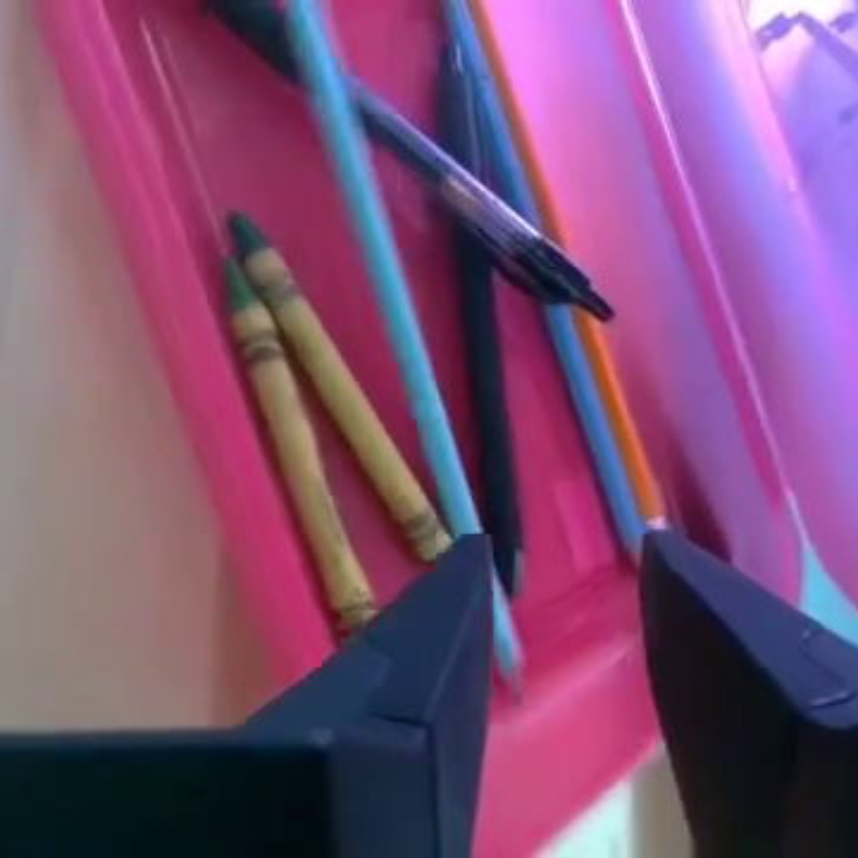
| the black pen near (x=461, y=120) offset from the gripper tips along pointing direction (millimeters) | 126 |
| fingers to the yellow-green crayon near (x=313, y=346) forward along the approach axis (millimeters) | 69 |
| the yellow-green printed stick near (x=349, y=597) camera distance (millimeters) | 159 |
| tool-frame up/down offset to the black pen near (x=461, y=120) (millimeters) | up 61 |
| TCP correction for the yellow-green crayon near (x=313, y=346) (millimeters) | left 49, then up 14 |
| the black pen near (x=461, y=120) lateral offset from the fingertips (millimeters) | left 18 |
